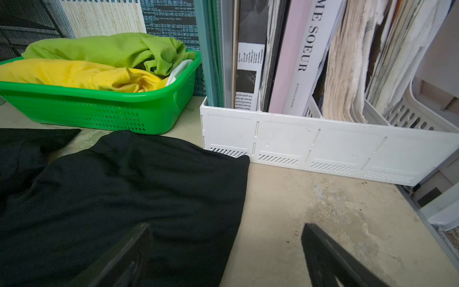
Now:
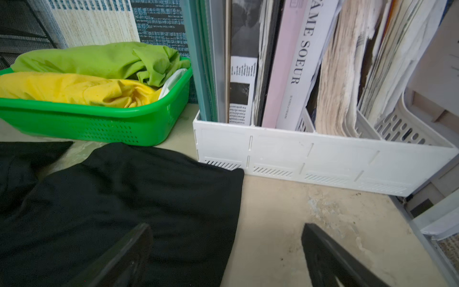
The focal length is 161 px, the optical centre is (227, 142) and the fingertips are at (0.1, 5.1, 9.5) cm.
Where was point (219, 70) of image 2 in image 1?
[226, 57]
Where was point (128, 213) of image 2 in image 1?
[135, 195]
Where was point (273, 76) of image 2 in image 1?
[281, 61]
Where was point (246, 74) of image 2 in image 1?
[253, 61]
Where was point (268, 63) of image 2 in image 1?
[276, 47]
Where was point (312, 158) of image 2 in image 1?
[319, 145]
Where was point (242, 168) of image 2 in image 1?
[248, 156]
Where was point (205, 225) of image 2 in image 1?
[211, 209]
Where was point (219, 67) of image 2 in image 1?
[227, 53]
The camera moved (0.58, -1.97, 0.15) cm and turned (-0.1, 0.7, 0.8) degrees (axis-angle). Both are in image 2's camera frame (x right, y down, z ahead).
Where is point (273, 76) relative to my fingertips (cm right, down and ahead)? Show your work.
Match in image 1: (281, 61)
Lens distortion: small, but non-square pixels can throw off triangulation
Estimated depth: about 18.4 cm
Right of the camera: about 5.3 cm
Down from the camera: about -7.1 cm
Offset = (right, down, depth) - fingertips = (5.3, -7.1, 18.4) - (0.1, 5.1, 9.5) = (5.2, -12.2, 8.9) cm
Between the fingers? no
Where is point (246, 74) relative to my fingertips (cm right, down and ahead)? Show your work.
Match in image 1: (253, 61)
Lens distortion: small, but non-square pixels can throw off triangulation
Estimated depth: about 24.0 cm
Right of the camera: about 2.8 cm
Down from the camera: about -9.5 cm
Offset = (right, down, depth) - fingertips = (2.8, -9.5, 24.0) - (0.1, 5.1, 9.5) = (2.7, -14.6, 14.5) cm
Between the fingers? no
